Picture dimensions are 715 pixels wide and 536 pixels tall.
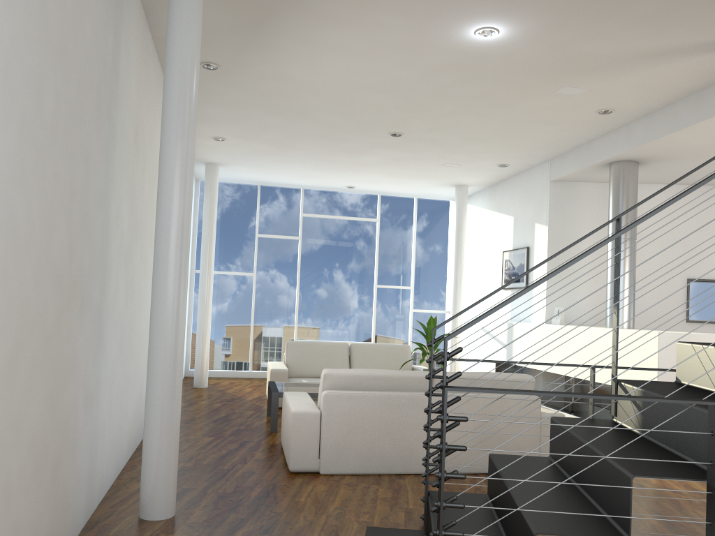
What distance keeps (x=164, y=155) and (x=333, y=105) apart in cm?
222

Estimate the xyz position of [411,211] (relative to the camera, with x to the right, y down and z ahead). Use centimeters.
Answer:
(71, -97, 818)

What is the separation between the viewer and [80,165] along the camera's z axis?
2106mm

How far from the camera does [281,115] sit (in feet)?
16.0

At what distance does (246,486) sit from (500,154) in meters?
3.98

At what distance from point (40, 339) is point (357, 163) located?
4.91 metres

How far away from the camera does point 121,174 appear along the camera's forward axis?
2847 mm

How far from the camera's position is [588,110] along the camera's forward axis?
445 cm

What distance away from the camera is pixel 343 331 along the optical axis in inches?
313

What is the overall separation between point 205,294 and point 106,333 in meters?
3.94

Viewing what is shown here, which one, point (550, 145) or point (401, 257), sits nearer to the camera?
point (550, 145)

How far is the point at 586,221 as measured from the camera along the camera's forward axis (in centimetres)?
584

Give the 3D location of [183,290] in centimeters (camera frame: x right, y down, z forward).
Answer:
(-74, 3, 262)

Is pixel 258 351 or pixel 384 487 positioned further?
pixel 258 351

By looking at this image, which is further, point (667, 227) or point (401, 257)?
point (401, 257)

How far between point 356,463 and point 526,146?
3.39 metres

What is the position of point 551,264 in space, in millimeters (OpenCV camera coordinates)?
(1831, -183, 5850)

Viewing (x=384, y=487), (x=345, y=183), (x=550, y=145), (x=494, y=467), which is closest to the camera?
(x=494, y=467)

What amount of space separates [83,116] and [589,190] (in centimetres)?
489

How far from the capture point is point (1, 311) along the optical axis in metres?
1.45

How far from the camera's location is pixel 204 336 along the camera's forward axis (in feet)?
21.6

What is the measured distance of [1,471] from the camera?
151cm

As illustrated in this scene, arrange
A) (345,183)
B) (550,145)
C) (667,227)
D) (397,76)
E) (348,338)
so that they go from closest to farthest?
1. (397,76)
2. (550,145)
3. (667,227)
4. (345,183)
5. (348,338)
